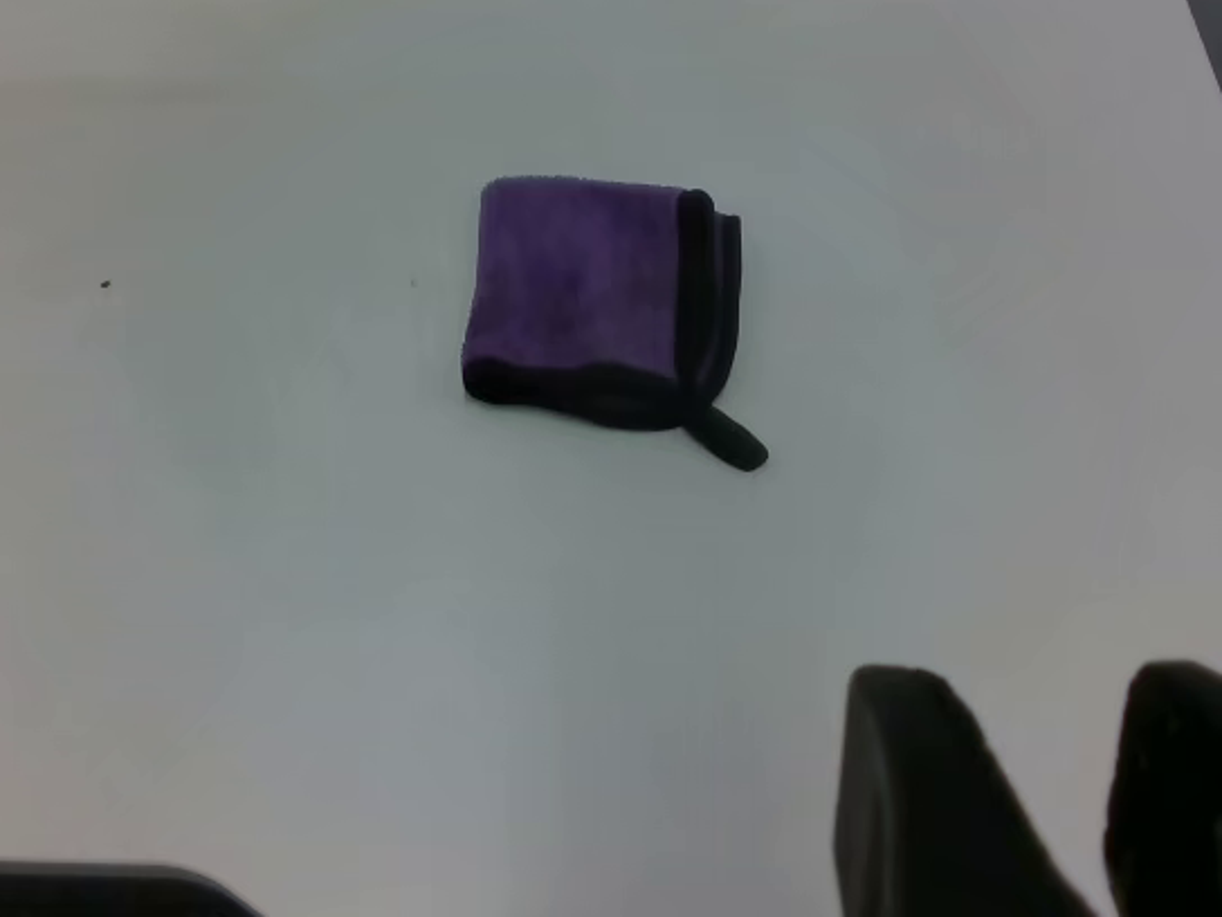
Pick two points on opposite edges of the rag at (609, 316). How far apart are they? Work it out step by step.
True size: about 11.2 cm
Edges: (472, 299), (738, 332)
Apparent size = sqrt((738 - 472)^2 + (332 - 299)^2) = 268 px
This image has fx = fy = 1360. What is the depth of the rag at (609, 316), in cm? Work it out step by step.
Distance = focal length * true size / apparent size = 1360 * 11.2 / 268 = 56.8 cm
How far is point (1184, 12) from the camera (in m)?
0.689
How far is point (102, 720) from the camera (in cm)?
48.8
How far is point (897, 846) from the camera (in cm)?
9.4
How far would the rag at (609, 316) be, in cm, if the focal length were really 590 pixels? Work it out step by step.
Distance = focal length * true size / apparent size = 590 * 11.2 / 268 = 24.7 cm
